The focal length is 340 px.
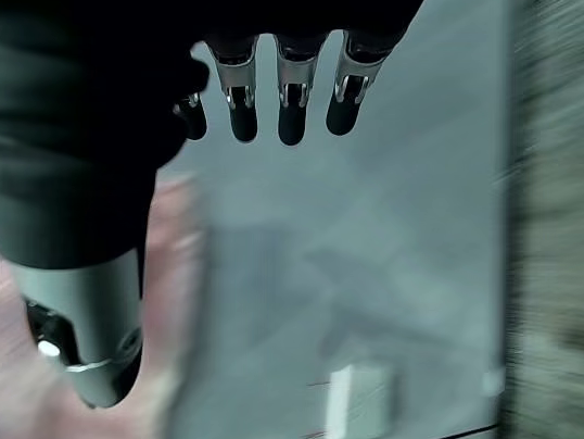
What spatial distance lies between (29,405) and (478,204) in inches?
27.53

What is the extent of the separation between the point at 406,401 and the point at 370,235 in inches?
9.48

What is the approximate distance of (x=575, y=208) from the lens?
58.4cm

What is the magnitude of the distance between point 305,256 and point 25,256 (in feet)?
1.167

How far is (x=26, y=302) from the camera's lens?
6.9cm

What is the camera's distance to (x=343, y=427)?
413 millimetres

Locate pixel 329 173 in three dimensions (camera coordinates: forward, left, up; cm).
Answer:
(44.5, -4.7, 5.9)

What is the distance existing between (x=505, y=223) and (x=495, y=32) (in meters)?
0.383

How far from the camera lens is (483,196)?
67.3cm

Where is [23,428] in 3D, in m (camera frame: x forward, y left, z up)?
(0.237, 0.203, -0.158)

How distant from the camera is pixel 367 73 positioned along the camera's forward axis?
5.11 inches

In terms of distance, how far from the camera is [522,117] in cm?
67.1

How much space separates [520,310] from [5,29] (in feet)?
2.403

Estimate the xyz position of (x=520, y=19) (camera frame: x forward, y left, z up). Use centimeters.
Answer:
(70.2, -43.3, 38.1)

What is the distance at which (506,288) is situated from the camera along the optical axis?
63.5 centimetres

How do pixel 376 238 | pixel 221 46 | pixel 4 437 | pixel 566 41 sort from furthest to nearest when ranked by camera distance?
pixel 566 41 > pixel 376 238 > pixel 4 437 > pixel 221 46

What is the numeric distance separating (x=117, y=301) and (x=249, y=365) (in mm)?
308

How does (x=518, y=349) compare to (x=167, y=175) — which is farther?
(x=518, y=349)

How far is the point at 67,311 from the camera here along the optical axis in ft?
0.226

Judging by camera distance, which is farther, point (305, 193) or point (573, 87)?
point (573, 87)

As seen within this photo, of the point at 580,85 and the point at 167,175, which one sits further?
the point at 580,85

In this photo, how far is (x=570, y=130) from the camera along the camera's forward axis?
2.003ft

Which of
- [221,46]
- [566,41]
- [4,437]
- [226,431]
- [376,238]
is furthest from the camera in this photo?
[566,41]
